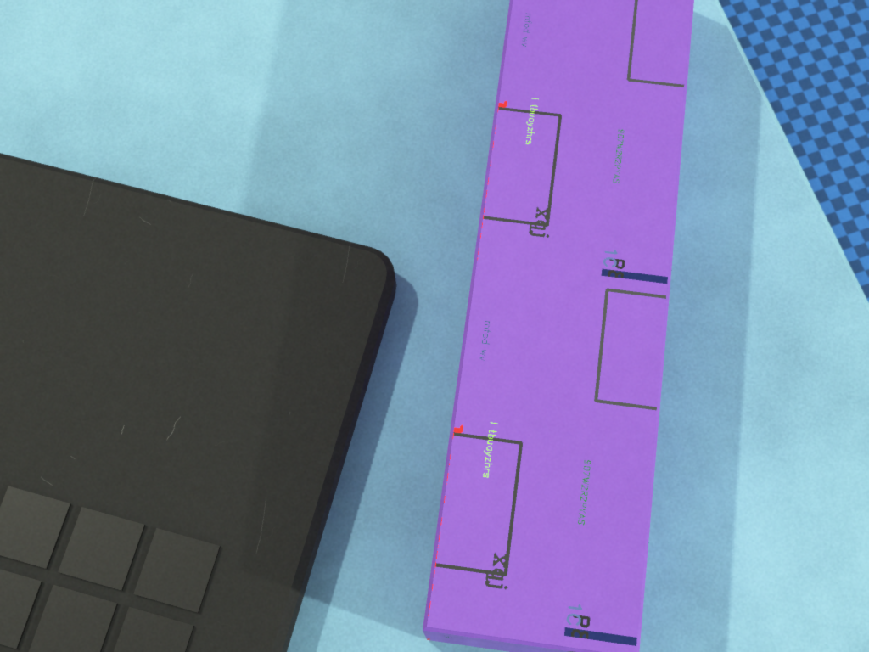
Query: Tell me how far into the scene the point at x=671, y=222 sits, measured from the camera. Measure in centimeters.
Result: 27.3 cm.
Query: What's the z-distance of the point at x=403, y=398 from the camera in centimeters?
Result: 30.3 cm.
Query: From where this photo was taken, how far away is the point at x=553, y=334 in centimeters?
Result: 26.6 cm.
